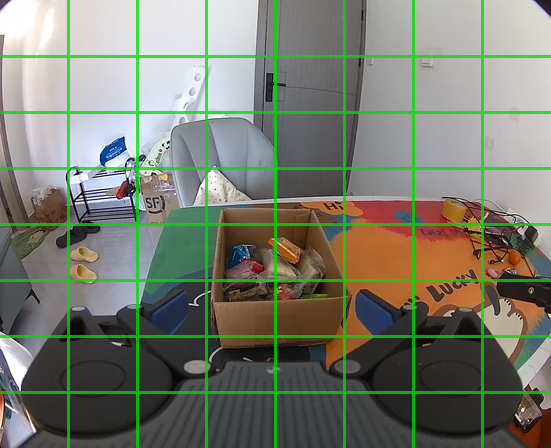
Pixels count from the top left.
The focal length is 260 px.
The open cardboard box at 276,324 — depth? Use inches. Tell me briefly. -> 10.5 inches, roughly.
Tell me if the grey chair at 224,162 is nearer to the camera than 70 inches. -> Yes
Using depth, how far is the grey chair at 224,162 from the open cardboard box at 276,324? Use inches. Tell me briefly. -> 32.9 inches or so.
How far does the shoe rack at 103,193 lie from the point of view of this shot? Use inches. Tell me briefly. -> The depth is 71.8 inches.
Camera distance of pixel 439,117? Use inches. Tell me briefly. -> Estimated at 39.8 inches.
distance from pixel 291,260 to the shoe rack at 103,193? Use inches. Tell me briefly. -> It's about 82.9 inches.
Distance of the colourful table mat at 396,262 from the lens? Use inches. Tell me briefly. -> Depth: 18.2 inches.
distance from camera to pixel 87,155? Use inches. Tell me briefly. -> About 66.1 inches.
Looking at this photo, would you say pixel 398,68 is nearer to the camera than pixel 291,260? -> No
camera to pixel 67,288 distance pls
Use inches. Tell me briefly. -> It's roughly 46.8 inches from the lens.
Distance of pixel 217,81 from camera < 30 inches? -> No
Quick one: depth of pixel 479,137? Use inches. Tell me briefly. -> I'd say 30.8 inches.
